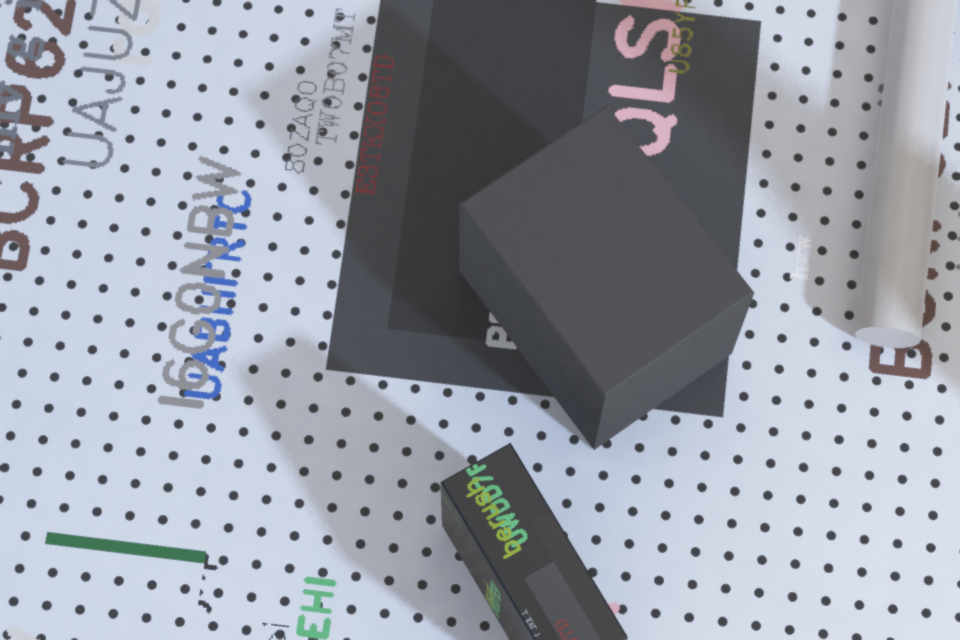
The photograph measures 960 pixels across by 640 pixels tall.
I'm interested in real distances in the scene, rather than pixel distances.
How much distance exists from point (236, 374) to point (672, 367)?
17.1cm

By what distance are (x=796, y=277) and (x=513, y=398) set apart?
121 mm

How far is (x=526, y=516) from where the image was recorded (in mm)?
851

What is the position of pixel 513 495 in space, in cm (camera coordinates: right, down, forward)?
(1.2, 6.1, 85.3)

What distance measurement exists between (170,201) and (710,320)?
0.752ft

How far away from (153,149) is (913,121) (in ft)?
0.978

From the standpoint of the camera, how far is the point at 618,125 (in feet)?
2.913

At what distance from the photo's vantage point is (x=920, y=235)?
3.063 ft

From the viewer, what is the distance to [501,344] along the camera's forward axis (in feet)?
3.097

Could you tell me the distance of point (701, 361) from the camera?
3.007 feet

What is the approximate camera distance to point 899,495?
3.042 ft

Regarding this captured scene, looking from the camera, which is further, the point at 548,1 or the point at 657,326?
the point at 548,1

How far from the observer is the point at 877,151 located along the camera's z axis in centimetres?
95.3

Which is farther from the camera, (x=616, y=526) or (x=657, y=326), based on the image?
(x=616, y=526)

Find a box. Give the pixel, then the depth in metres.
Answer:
(601, 276), 0.871 metres

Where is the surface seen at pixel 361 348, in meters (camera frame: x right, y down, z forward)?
(-0.046, 0.011, 0.943)

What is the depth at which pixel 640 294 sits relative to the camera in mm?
869

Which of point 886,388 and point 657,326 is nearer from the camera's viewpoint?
point 657,326
